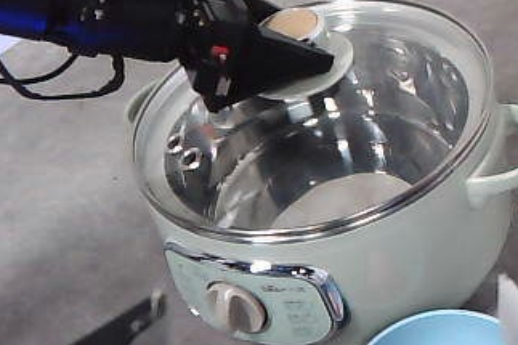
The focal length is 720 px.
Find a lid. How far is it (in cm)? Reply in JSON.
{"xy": [287, 166], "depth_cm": 54.6}
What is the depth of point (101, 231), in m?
0.622
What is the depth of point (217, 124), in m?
0.496
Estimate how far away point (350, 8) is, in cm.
52.3
